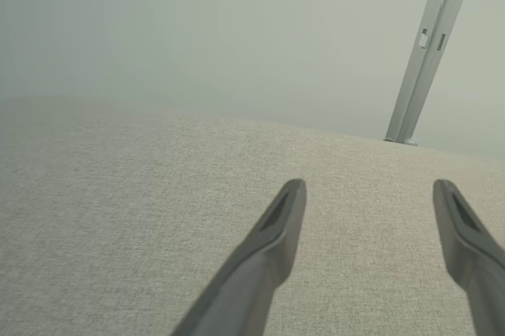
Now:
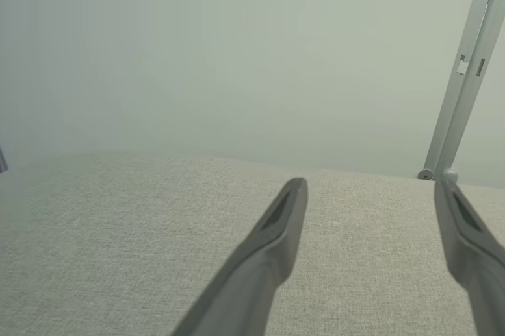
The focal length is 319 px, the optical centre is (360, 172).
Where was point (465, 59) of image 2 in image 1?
[426, 33]
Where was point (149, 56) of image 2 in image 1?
[116, 9]
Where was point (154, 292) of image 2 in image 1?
[128, 206]
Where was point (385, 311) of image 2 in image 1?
[335, 230]
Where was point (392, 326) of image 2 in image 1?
[341, 240]
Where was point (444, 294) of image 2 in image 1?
[388, 221]
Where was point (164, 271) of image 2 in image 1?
[136, 191]
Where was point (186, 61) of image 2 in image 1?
[154, 17]
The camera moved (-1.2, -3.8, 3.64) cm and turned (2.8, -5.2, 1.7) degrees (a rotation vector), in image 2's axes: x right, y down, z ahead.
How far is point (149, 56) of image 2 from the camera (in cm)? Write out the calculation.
In image 1: (116, 9)
Lens distortion: too large to triangulate
Depth by eye ≈ 51.5 cm
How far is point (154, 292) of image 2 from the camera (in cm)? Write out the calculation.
In image 1: (128, 206)
Lens distortion: too large to triangulate
Depth by eye ≈ 20.6 cm
